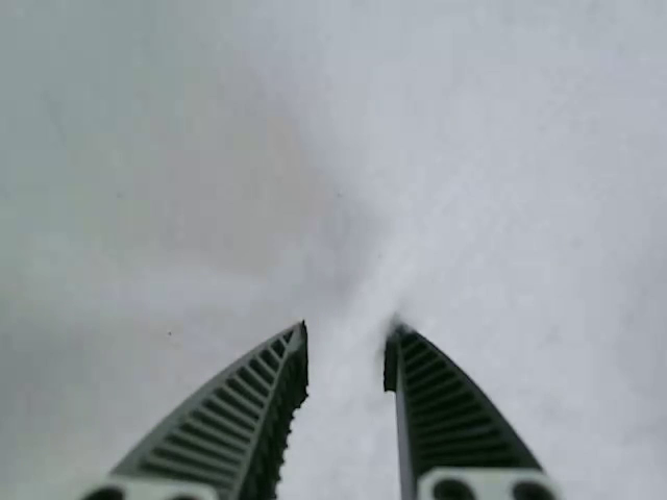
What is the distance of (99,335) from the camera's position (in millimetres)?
140

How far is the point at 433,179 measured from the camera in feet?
0.488

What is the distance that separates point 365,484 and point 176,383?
0.067 metres

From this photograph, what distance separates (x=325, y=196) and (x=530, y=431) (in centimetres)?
10.2

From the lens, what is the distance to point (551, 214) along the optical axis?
15.3cm

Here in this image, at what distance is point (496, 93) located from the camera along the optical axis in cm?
15.0

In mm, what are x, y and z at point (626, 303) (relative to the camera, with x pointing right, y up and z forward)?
(97, -17, 157)

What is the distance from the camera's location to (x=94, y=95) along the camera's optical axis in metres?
0.137

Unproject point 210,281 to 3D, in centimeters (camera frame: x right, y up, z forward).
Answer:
(-3.8, -0.9, 14.3)

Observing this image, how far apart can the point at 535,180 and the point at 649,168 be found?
40 millimetres

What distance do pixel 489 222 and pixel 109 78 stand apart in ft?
0.403

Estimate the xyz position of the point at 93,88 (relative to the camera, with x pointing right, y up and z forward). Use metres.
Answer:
(-0.070, 0.048, 0.137)

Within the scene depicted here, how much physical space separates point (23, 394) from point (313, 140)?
0.114 m

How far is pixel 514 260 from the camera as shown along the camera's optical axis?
0.500ft

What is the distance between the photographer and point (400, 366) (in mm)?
115

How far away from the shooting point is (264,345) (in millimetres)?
117

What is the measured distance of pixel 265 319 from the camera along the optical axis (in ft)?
0.475

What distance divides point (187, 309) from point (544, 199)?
11.8 centimetres
